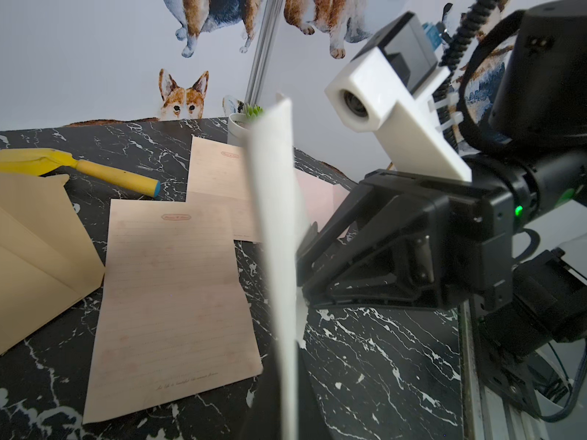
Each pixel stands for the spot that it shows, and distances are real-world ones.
Query: Any idea how far the point at (348,84) is from the point at (414,53)? Answer in a sentence.
Result: They're about 3.1 cm apart.
Query: Next: the point at (545,202) or the point at (164,175), which is closer to the camera? Answer in a sentence.
Result: The point at (545,202) sits closer.
Query: At what distance from the camera does the point at (348,84) appear? Tell me briefly.
Result: Roughly 11.7 cm.
